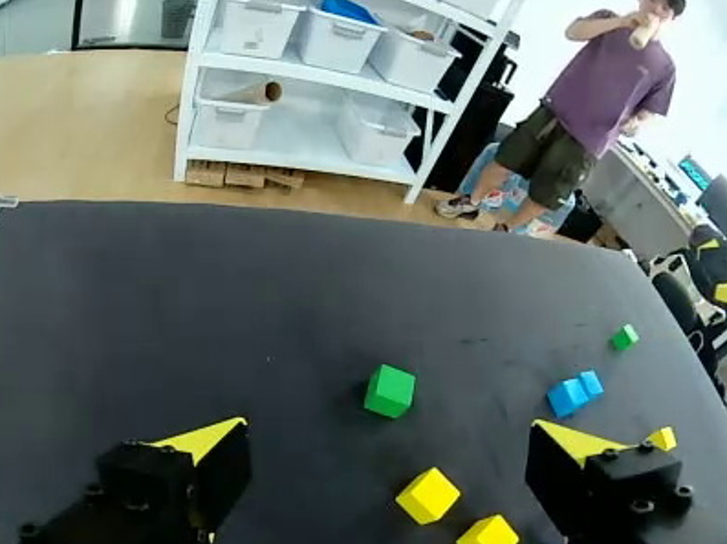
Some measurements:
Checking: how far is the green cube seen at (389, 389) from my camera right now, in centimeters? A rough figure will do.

The depth is 29 cm.

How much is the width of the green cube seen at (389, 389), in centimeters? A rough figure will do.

Around 4 cm across.

